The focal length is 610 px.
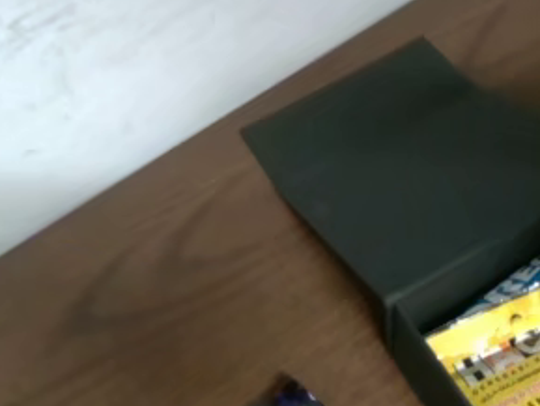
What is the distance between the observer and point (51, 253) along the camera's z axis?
1.696ft

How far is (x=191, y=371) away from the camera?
1.438 feet

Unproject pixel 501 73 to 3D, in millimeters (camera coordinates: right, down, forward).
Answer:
(209, -116, 546)

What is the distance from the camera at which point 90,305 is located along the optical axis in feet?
1.582

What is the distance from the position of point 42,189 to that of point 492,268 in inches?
15.20

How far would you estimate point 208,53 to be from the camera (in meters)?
0.561

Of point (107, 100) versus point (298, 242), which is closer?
point (298, 242)

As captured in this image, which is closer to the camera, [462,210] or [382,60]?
[462,210]

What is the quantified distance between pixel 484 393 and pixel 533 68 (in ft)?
1.072

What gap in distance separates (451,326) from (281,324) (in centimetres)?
12.8

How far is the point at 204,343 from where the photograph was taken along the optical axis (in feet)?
1.473

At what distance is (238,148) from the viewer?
0.546 meters

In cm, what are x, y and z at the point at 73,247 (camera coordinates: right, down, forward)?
(-16.6, 3.8, 51.7)

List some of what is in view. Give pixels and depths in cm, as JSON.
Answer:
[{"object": "light blue packet", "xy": [537, 272], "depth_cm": 38.4}, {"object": "container", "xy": [443, 182], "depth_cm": 42.6}]

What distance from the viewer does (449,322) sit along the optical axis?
0.376m

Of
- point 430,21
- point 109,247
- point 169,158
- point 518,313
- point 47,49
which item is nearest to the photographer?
point 518,313

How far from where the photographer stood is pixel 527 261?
0.398m

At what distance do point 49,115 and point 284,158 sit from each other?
0.657 feet
